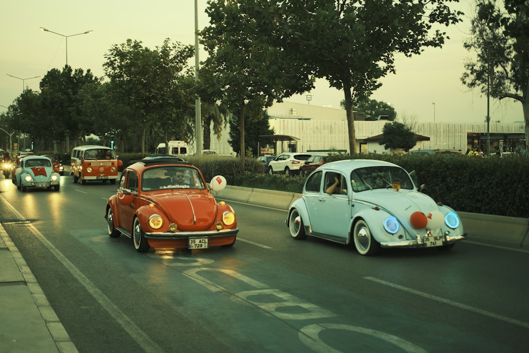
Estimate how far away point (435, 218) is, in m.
9.805
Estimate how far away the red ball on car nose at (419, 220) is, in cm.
968.0
